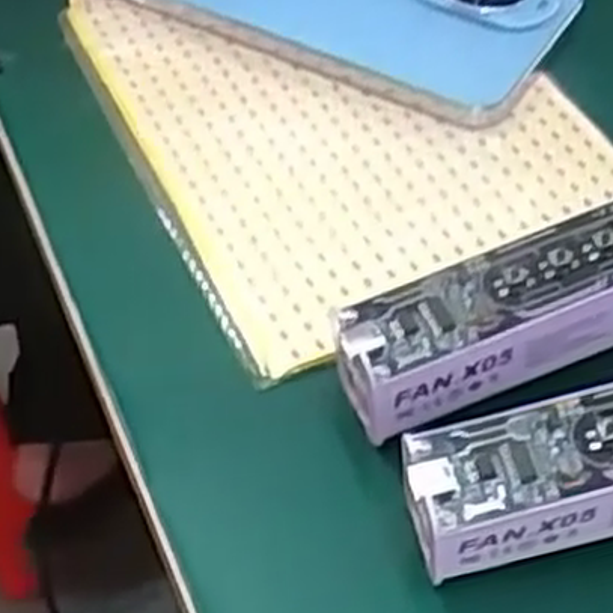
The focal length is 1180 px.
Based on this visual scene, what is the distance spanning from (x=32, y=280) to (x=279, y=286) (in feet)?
1.36

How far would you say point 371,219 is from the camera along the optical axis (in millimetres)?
339

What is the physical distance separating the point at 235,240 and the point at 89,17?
110 mm

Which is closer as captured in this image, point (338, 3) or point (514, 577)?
point (514, 577)

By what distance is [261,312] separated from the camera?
31.4cm

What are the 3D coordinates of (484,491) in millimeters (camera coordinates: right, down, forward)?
(37, 39, 246)

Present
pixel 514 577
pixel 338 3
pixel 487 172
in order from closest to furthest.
1. pixel 514 577
2. pixel 487 172
3. pixel 338 3

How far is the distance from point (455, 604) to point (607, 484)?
0.149 ft

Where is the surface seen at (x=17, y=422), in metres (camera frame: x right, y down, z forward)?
(-0.235, 0.095, 0.955)

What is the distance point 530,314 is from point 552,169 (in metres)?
0.09

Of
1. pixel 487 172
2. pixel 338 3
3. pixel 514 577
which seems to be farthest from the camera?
pixel 338 3

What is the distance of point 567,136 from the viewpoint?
35.7cm

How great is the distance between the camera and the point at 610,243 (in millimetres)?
280

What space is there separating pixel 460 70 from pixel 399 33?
0.89 inches

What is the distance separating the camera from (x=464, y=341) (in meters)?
0.27

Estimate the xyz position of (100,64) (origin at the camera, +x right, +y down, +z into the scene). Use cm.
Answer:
(-6.5, -7.6, 38.4)

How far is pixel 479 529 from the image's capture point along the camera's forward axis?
0.24 meters

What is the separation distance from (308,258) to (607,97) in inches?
6.19

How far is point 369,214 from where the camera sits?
340 mm

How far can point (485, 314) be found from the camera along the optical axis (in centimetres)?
27.5

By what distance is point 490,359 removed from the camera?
0.28m

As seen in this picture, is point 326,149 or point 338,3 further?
point 338,3

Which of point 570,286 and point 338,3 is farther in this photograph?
point 338,3
